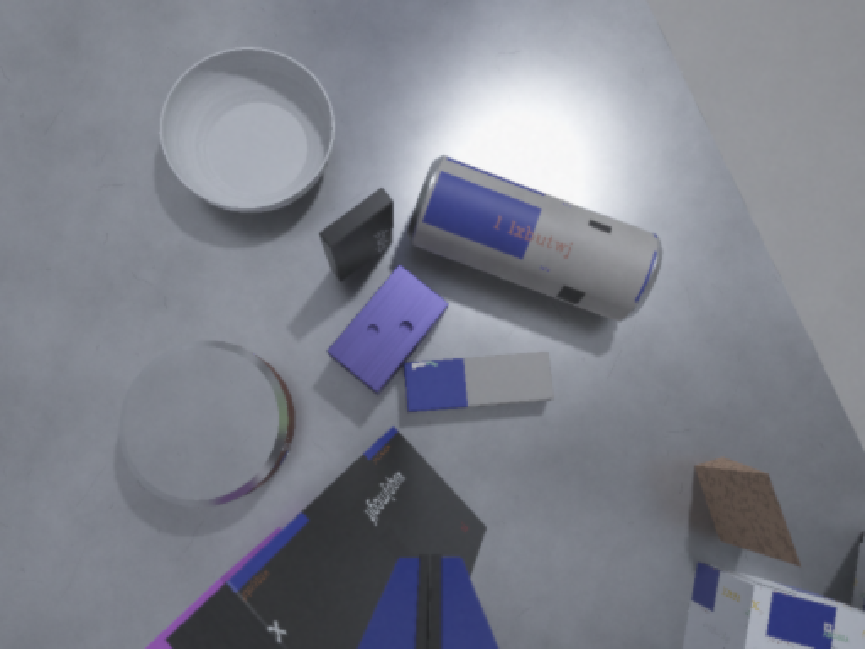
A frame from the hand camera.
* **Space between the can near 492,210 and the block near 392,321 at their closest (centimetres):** 1.6
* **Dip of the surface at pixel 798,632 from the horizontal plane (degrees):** 0
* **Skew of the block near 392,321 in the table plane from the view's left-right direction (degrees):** 52
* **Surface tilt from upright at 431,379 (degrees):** 90
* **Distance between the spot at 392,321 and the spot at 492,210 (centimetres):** 7.9
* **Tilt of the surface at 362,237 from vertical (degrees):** 0
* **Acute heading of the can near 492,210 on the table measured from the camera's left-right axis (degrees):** 20
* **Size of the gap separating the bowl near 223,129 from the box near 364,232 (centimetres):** 3.8
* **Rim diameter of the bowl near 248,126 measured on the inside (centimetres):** 9.3
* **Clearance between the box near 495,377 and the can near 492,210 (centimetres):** 2.9
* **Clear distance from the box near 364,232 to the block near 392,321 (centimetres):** 1.9
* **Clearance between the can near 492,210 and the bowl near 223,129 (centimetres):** 5.6
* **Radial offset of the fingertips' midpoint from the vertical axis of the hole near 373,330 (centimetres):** 8.6
